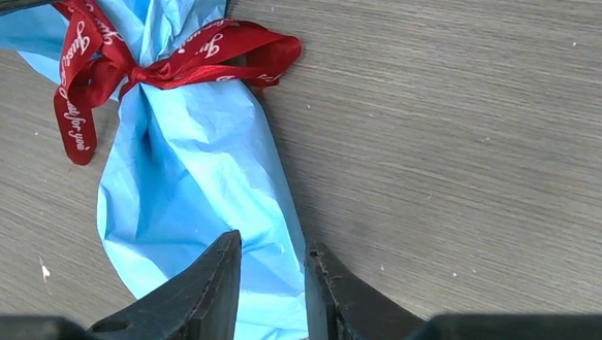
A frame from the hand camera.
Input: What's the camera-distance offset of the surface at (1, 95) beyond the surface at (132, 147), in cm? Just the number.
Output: 14.0
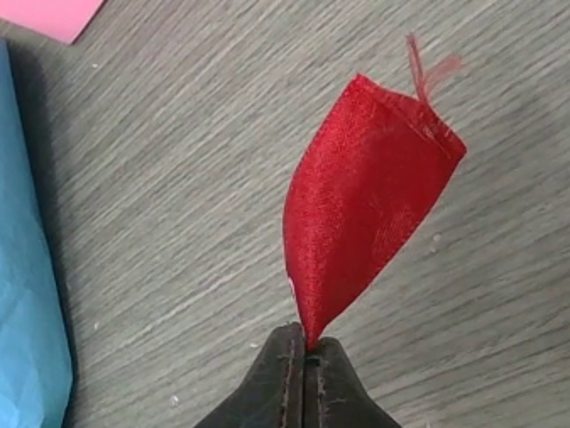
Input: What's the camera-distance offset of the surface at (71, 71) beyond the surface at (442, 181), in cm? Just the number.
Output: 17.0
